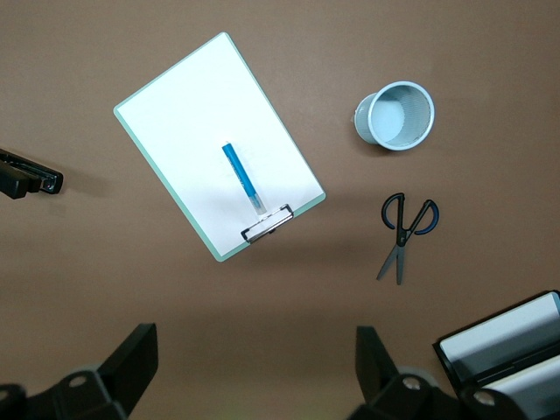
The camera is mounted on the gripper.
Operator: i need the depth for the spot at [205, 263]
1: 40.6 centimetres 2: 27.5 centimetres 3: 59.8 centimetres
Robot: 3
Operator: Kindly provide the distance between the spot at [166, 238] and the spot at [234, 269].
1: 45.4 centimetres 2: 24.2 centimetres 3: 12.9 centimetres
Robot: 3
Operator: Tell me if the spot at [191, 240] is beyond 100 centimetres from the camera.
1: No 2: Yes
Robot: 1
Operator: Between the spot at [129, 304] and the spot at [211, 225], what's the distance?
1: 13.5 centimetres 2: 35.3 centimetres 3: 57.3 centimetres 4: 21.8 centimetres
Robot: 4
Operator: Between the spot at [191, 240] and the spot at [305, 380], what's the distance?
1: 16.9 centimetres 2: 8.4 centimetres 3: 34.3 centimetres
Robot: 3
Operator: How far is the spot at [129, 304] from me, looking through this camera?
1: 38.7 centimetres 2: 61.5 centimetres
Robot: 2
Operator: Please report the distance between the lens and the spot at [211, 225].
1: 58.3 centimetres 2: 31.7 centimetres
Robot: 1
